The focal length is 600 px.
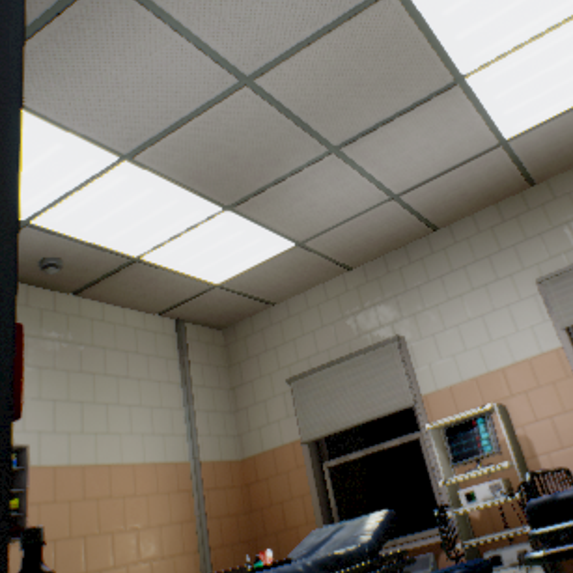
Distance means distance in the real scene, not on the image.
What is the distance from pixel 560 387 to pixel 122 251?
375 centimetres

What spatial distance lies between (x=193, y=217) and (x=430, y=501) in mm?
3223

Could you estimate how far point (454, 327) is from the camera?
548 centimetres

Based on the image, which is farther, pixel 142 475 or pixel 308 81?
pixel 142 475

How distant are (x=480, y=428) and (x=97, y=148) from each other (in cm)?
339

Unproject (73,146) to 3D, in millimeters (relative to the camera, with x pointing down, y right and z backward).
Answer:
(-872, -1275, -3703)

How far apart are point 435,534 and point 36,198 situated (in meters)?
4.19

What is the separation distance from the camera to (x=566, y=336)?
4.86 meters

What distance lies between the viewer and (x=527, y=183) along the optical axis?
520 centimetres

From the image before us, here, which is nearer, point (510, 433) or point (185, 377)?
point (510, 433)

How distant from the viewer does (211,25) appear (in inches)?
118

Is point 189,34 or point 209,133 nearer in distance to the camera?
point 189,34

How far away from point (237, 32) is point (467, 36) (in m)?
1.38

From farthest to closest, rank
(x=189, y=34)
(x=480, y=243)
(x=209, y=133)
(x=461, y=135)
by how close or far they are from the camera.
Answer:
(x=480, y=243)
(x=461, y=135)
(x=209, y=133)
(x=189, y=34)

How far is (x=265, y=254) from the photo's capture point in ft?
18.2

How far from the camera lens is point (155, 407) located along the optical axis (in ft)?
19.3

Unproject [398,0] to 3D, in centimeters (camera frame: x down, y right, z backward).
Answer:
(-155, 61, -302)

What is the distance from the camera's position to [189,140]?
12.6 ft

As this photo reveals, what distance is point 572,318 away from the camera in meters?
4.81

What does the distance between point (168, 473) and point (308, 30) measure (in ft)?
13.7

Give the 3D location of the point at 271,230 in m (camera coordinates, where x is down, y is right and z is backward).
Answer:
(-0.51, -0.11, -5.15)

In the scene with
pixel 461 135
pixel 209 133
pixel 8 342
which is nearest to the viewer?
pixel 8 342

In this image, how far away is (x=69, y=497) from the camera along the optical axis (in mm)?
4879
